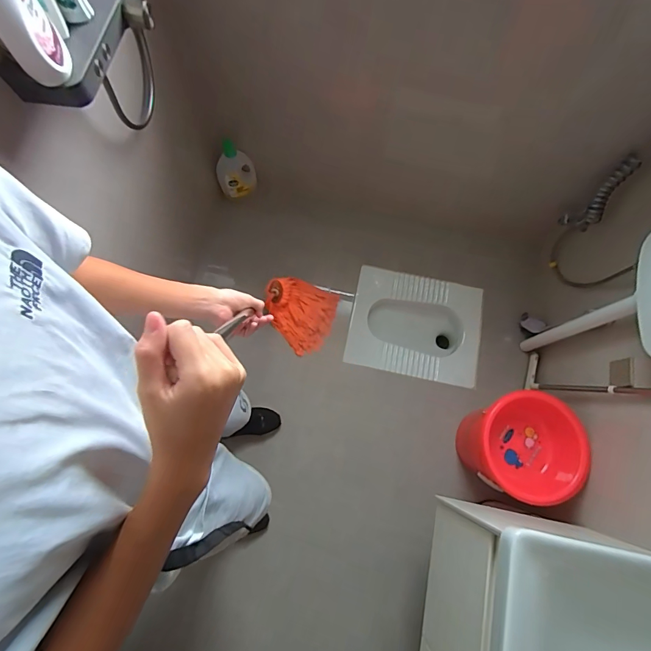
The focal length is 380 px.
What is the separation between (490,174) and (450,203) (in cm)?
20.1

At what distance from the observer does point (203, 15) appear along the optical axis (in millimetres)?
1201

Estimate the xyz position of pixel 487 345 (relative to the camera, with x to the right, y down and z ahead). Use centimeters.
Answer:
(73.5, 9.3, 172.5)

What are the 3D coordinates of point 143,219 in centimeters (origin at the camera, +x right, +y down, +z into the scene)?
(-80.4, -47.0, 168.0)

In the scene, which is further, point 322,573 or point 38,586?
point 322,573

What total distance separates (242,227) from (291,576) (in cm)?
157.4

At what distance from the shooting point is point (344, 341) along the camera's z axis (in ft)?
5.270

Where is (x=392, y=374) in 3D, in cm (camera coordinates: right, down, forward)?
(28.5, 20.8, 160.7)

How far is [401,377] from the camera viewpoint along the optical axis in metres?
1.599

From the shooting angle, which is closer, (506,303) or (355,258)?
(506,303)

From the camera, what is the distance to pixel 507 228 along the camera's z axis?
1677 mm

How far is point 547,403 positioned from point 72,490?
1333 mm

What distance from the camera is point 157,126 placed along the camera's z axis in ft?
4.798

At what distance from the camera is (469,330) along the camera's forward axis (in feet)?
5.447

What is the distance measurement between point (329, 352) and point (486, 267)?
32.64 inches

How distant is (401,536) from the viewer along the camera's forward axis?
4.737ft

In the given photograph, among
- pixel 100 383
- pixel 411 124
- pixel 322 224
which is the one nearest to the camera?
pixel 100 383

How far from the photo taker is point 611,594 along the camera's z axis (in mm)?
844

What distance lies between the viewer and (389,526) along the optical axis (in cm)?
145.3

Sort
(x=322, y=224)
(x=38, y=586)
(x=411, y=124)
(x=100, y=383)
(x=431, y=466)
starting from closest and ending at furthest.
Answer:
(x=38, y=586), (x=100, y=383), (x=431, y=466), (x=411, y=124), (x=322, y=224)

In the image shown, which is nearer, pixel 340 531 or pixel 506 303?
pixel 340 531

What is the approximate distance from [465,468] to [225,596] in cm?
108.7

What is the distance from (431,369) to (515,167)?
910mm
